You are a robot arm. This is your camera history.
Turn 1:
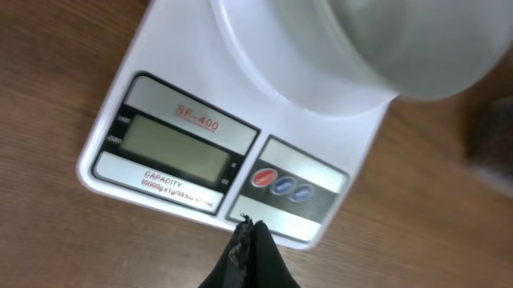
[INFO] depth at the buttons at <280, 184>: 6.3 inches
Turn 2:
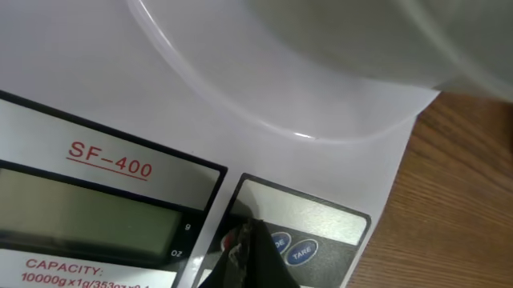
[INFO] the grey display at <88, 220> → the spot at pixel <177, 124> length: 1.6 inches
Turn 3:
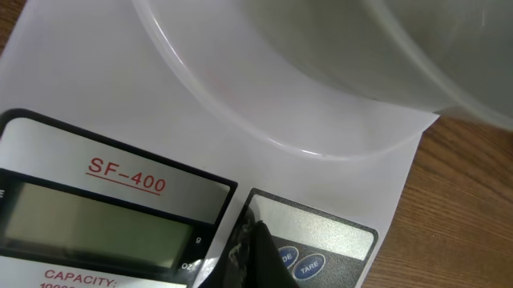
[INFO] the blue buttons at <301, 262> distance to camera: 4.3 inches
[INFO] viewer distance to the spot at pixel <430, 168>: 6.4 inches
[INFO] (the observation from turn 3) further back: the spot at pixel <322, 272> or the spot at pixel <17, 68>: the spot at pixel <322, 272>
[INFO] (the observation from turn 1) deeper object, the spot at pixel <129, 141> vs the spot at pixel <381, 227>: the spot at pixel <381, 227>
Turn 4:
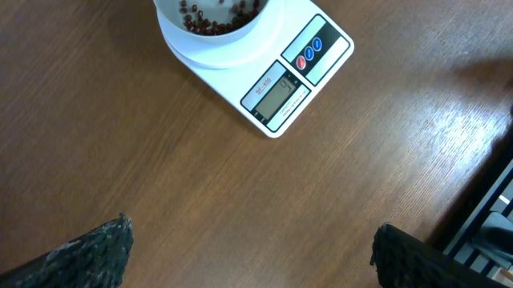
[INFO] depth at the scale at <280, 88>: 12.0 inches
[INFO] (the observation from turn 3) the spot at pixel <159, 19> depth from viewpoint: 3.1 inches
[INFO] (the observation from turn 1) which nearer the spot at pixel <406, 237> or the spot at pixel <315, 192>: the spot at pixel <315, 192>
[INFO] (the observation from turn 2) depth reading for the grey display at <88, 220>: 3.1 inches
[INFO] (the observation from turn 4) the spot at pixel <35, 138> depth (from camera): 12.9 inches
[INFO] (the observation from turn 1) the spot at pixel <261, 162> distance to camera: 5.9 inches
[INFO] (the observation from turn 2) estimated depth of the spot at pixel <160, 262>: 3.5 inches
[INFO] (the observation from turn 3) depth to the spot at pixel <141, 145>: 3.2 inches
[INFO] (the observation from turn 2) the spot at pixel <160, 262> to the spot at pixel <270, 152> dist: 2.2 inches
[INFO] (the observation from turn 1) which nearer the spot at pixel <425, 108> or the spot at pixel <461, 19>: the spot at pixel <461, 19>
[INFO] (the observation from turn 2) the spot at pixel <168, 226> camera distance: 3.5 inches
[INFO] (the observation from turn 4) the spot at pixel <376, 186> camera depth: 12.5 inches
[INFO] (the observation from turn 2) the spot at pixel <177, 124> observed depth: 3.3 inches
